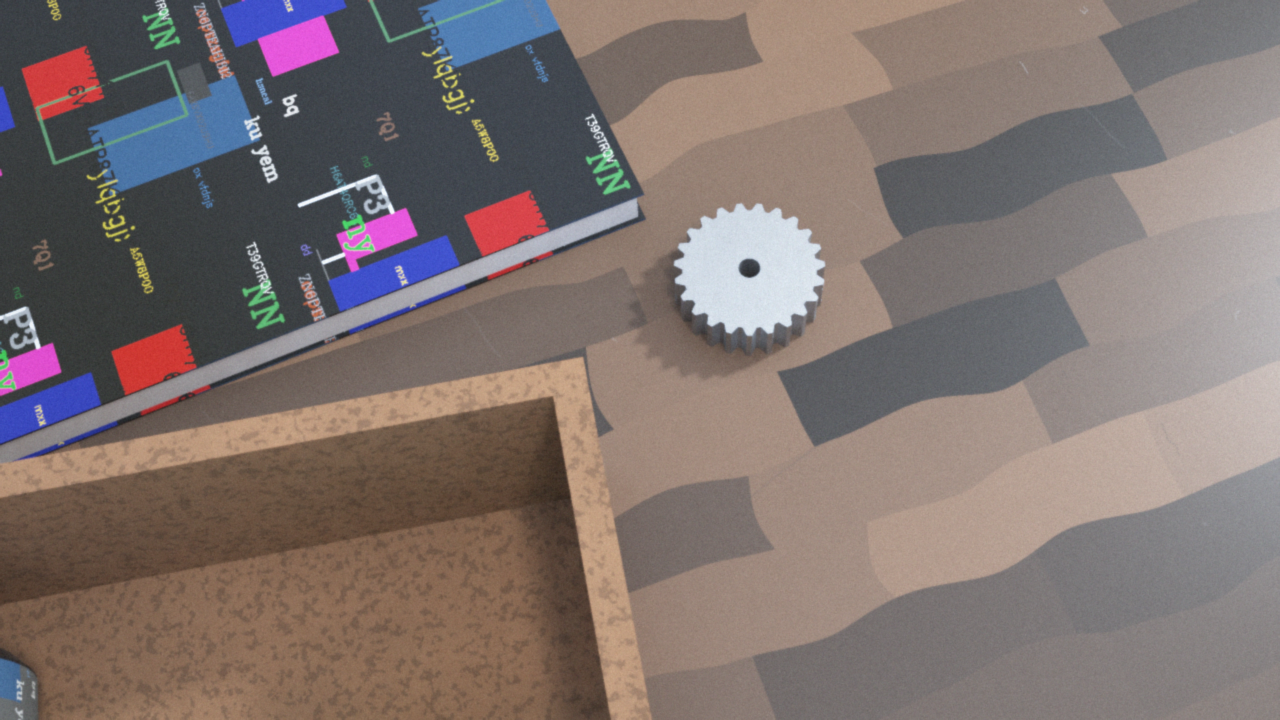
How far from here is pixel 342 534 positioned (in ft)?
1.510

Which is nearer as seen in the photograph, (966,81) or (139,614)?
(139,614)

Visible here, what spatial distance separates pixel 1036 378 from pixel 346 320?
210 millimetres

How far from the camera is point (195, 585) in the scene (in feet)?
1.510

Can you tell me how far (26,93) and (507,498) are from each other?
0.705ft

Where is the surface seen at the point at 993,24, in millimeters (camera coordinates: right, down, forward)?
(119, -113, 539)

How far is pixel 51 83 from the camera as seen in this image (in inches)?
20.58

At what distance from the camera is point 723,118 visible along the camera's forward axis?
1.728 feet

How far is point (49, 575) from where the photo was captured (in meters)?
0.447

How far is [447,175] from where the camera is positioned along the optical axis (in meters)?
0.502

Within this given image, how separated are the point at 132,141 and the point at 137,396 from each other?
3.46 inches

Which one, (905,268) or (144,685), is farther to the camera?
(905,268)

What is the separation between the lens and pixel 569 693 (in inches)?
17.43

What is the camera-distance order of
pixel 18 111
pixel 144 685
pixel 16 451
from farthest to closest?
pixel 18 111, pixel 16 451, pixel 144 685

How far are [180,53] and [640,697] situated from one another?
282 millimetres

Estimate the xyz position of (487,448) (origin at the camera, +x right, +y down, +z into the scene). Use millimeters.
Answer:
(-40, 23, 425)

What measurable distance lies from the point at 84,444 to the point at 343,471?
0.110 m

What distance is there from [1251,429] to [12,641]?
0.364 m

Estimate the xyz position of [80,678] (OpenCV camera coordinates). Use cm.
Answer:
(-15.7, 8.9, 45.0)

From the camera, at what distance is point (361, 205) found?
0.498m

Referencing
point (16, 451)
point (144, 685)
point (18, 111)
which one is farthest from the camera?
point (18, 111)

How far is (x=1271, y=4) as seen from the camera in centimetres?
53.8
